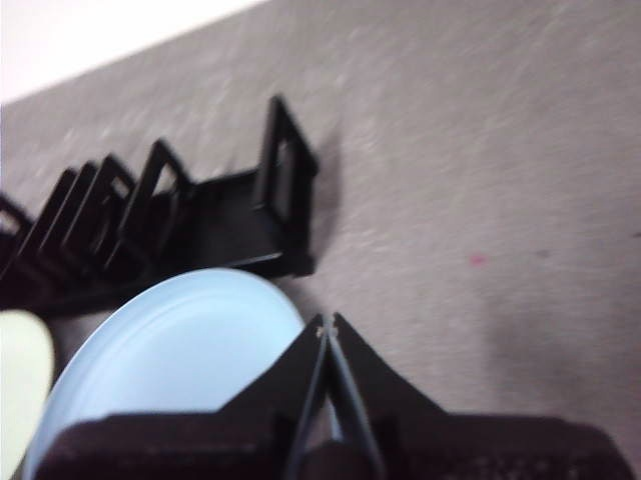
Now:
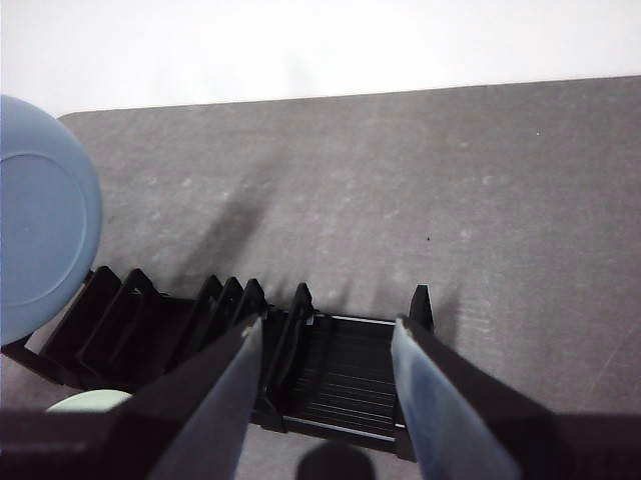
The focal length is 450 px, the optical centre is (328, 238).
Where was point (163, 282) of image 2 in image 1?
hidden
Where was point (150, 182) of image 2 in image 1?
[31, 148]
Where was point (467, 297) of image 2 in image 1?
[347, 126]
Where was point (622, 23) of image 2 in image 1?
out of view
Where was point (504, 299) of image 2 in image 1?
[382, 115]
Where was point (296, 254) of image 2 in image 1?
[179, 153]
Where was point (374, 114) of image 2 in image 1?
[244, 22]
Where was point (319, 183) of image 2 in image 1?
[197, 90]
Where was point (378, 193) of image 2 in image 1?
[254, 78]
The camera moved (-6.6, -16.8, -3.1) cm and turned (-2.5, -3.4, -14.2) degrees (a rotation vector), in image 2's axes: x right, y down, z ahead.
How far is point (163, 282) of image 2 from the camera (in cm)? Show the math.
In image 1: hidden, so can't triangulate
Depth ≈ 55.6 cm
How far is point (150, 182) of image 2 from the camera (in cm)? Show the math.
In image 1: (31, 148)
Lens distortion: small
Corrected for the turn = (31, 148) rotated by (2.5, 3.4, 14.2) degrees = (97, 65)
Parallax in y = 65 - 182 = -117 px
Pixels from centre = 65 - 238 = -173 px
Depth = (focal length × move down - pixels from centre × move ahead) / parallax = (450 × (-16.8) - (-173) × (-3.1)) / (-117) = (-7560 - 536.3) / (-117) = -8096.3 / (-117) = 69.2 cm
